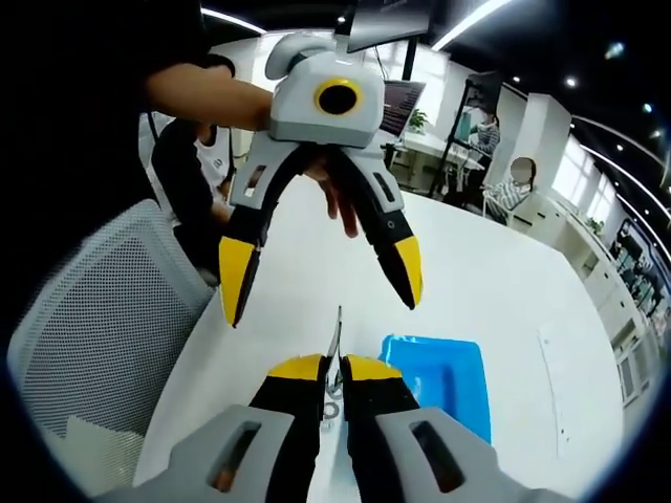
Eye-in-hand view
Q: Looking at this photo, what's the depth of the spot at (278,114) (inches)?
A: 4.5
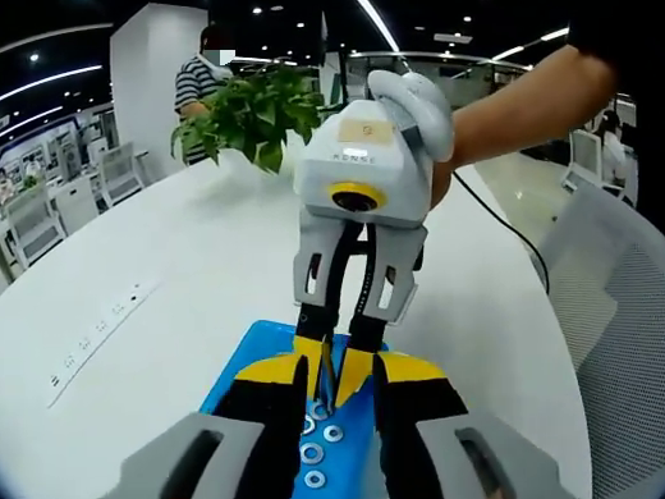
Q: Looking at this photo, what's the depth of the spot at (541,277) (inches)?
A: 12.8
